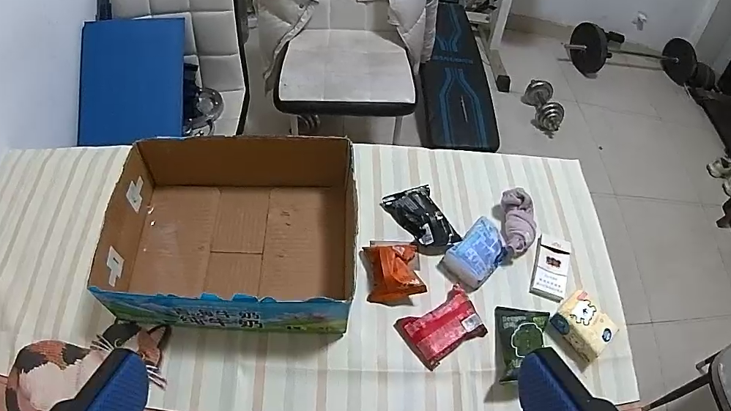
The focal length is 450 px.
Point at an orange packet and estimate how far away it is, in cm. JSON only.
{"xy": [392, 274], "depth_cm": 58.6}
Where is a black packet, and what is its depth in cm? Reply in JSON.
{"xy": [417, 215], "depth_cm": 66.5}
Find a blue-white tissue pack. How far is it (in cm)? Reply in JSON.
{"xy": [476, 252], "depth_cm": 61.6}
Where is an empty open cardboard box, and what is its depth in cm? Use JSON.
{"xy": [242, 234], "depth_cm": 65.5}
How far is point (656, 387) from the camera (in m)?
1.168
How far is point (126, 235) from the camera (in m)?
0.597
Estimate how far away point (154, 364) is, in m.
0.545
